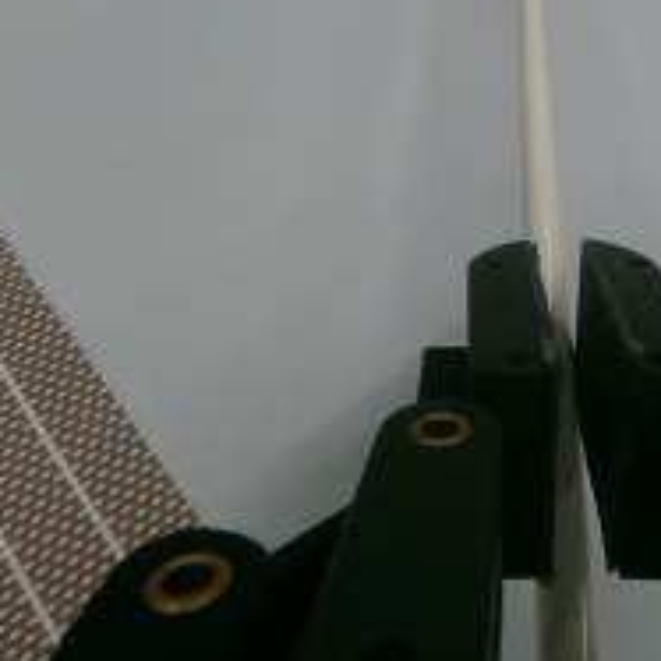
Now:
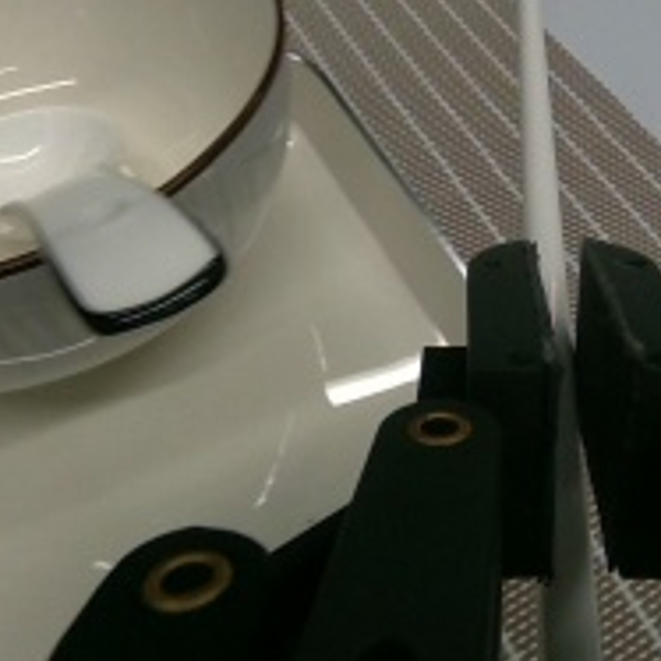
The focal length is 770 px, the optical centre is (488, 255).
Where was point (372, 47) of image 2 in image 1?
out of view
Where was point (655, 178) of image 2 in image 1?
[22, 374]
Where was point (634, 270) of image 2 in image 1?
on the gripper
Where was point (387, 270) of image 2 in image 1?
out of view
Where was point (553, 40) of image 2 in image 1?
out of view
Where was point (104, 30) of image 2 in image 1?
out of view
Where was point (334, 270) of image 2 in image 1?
out of view
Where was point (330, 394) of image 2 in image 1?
out of view
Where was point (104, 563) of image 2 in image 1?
out of view
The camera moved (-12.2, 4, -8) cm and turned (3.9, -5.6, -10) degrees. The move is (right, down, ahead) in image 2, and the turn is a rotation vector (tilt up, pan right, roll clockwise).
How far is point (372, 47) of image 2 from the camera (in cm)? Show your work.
Match in image 1: out of view, so can't triangulate
Depth by eye ≈ 25.0 cm
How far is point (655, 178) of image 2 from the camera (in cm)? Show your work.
Match in image 1: (22, 374)
Lens distortion: small
Without the rotation = (22, 374) rotated by (-3.9, 5.6, 10) degrees = (98, 347)
Shift in x = 98 − 655 = -557 px
Pixels from centre = 98 − 488 = -390 px
Depth = (focal length × move right − pixels from centre × move ahead) ÷ shift = (770 × (-12.2) − (-390) × (-8)) ÷ (-557) = (-9394 − 3120) ÷ (-557) = -12514 ÷ (-557) = 22.5 cm
